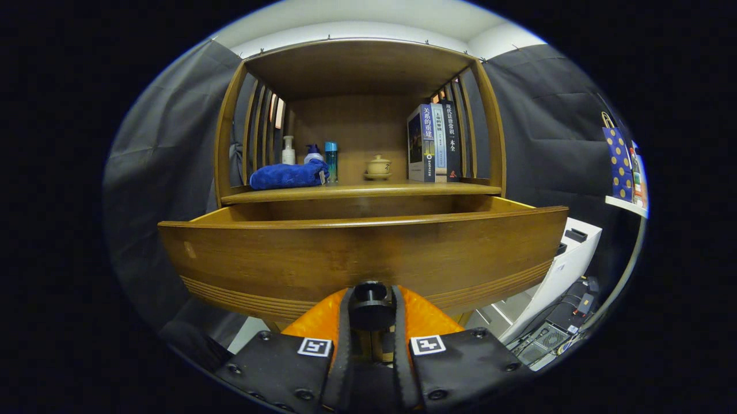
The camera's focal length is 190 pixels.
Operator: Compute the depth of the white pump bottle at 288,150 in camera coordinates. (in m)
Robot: 0.575 meters
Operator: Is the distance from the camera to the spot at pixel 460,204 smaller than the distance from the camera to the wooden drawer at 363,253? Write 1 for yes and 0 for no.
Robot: 0
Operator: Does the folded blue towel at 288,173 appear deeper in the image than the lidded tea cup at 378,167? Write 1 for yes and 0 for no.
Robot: 0
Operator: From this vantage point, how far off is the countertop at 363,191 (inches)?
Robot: 12.1 inches
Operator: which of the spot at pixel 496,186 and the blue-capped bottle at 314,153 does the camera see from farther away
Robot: The blue-capped bottle at 314,153
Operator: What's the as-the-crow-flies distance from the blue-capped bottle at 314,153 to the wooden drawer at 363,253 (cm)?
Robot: 55.2 centimeters
